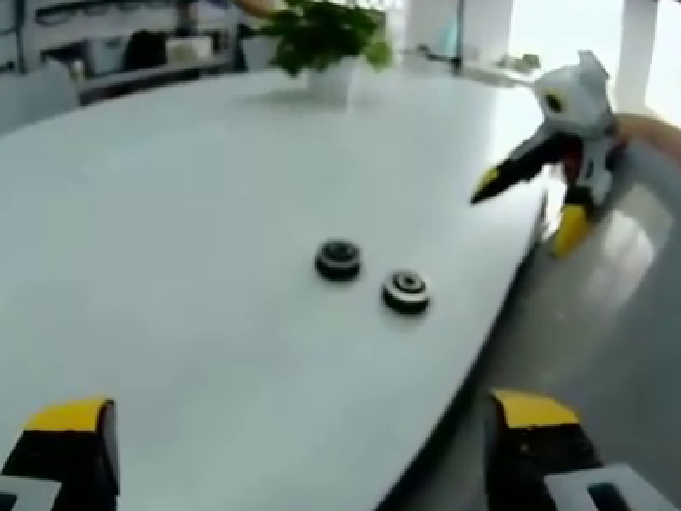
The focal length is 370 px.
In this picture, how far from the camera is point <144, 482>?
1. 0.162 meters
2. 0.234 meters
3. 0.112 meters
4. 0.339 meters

1

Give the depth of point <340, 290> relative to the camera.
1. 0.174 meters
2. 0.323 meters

2

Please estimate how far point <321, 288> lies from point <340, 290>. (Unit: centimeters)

1.7 centimeters.

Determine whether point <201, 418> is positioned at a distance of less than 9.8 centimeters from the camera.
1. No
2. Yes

1

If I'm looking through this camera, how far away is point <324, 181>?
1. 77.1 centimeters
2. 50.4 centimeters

2

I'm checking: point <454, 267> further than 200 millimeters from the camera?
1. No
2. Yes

2

